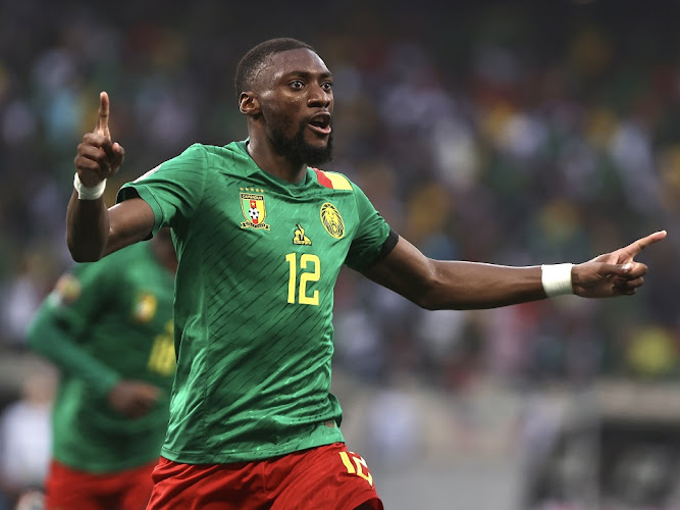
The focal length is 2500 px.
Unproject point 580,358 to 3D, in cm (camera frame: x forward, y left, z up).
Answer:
(2365, -228, -98)

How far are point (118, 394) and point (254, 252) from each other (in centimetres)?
443

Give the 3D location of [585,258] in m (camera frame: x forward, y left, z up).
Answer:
(27.35, -2.69, -0.04)

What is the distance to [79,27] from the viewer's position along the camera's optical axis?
35148 millimetres

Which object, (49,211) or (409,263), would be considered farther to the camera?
(49,211)

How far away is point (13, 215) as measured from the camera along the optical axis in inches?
1140

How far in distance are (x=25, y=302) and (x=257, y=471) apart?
59.4ft

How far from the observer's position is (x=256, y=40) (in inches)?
1458

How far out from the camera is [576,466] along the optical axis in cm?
2274

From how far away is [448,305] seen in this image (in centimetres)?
1027

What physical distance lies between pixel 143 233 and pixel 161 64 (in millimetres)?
26534

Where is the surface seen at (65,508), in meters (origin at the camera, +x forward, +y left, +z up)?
(13.79, 1.51, -1.40)

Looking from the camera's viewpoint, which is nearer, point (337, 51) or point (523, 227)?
point (523, 227)

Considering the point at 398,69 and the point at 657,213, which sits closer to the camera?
the point at 657,213

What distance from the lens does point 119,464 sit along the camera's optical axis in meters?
13.8

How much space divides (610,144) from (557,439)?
1008cm

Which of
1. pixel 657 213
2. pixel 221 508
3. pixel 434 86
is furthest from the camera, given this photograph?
pixel 434 86

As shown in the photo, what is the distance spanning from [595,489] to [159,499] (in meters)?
14.1

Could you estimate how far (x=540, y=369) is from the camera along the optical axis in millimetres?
23661

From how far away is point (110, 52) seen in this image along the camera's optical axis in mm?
34774

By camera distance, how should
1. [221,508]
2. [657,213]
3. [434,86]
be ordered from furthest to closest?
[434,86]
[657,213]
[221,508]

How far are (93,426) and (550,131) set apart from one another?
63.6ft

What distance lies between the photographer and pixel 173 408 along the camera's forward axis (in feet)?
29.8
